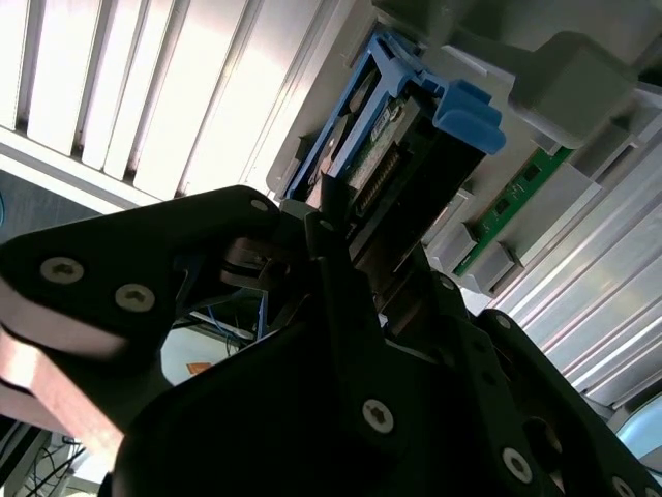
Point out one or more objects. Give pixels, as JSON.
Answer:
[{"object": "disk", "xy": [386, 146]}]

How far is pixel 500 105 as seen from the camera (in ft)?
0.868

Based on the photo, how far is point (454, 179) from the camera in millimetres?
116

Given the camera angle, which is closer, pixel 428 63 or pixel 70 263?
pixel 70 263

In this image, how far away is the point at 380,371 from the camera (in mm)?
73

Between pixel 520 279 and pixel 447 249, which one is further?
pixel 520 279

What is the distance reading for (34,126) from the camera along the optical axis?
29.2 centimetres

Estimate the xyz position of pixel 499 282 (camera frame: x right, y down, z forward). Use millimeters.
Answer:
(131, 28, 315)

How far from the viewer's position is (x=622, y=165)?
0.260m

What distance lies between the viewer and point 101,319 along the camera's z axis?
0.207 feet

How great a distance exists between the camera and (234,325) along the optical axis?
1.192 meters

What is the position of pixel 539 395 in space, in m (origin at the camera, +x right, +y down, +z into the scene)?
(0.052, 0.037, 0.101)

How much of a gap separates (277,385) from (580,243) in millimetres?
329

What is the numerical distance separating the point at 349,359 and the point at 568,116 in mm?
117

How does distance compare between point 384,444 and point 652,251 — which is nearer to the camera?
point 384,444

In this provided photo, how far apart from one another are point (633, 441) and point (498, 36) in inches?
15.55

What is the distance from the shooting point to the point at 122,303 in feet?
0.220

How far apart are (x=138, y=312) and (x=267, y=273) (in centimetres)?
4.7
